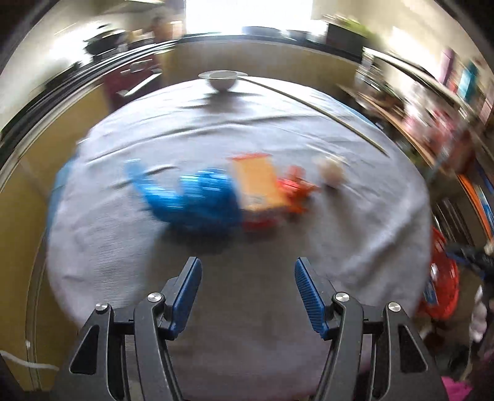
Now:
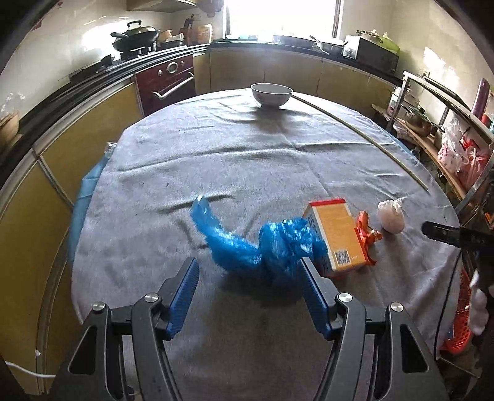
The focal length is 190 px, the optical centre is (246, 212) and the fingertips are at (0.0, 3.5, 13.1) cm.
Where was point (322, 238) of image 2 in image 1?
[241, 185]
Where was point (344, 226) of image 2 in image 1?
[264, 175]
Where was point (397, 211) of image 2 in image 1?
[334, 163]
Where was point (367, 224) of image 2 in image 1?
[300, 178]
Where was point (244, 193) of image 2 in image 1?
[186, 163]
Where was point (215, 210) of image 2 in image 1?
[159, 179]
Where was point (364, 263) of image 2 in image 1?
[287, 207]
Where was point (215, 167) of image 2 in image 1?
[164, 146]
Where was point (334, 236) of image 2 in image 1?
[253, 184]
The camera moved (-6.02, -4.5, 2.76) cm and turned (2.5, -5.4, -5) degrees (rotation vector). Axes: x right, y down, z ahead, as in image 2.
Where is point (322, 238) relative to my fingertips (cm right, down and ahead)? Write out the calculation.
In image 1: (241, 185)
Lens distortion: too large to triangulate
Estimated depth ≈ 17.4 cm
Right of the camera ≈ 7.4 cm
Down from the camera ≈ 2.6 cm
From the fingertips = (right, down, depth) − fingertips = (7.4, 2.6, 17.4) − (0.0, 3.5, 13.1) = (7.4, -0.9, 4.3) cm
Would closing now pinch that exact spot? no
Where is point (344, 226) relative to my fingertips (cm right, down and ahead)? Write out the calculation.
In image 1: (264, 175)
Lens distortion: too large to triangulate
Estimated depth ≈ 18.2 cm
Right of the camera ≈ 10.3 cm
Down from the camera ≈ 1.5 cm
From the fingertips = (right, down, depth) − fingertips = (10.3, 1.5, 18.2) − (0.0, 3.5, 13.1) = (10.3, -2.0, 5.1) cm
Would closing now pinch that exact spot? no
